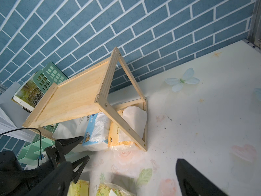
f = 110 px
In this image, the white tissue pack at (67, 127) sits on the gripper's left.
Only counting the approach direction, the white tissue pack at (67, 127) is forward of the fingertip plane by 10.7in.
